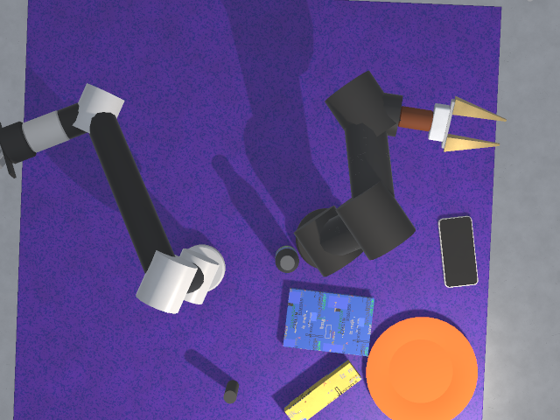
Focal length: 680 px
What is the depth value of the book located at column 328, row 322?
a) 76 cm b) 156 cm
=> b
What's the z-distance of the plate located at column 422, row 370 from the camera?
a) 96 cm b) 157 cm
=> b
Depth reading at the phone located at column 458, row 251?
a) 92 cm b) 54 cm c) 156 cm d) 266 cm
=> c
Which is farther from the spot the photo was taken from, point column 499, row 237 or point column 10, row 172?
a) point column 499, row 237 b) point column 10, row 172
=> a
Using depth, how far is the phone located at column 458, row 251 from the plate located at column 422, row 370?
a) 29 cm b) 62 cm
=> a
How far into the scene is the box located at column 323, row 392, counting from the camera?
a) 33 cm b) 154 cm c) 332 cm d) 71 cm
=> b
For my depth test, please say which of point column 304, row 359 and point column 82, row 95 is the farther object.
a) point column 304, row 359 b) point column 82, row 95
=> a
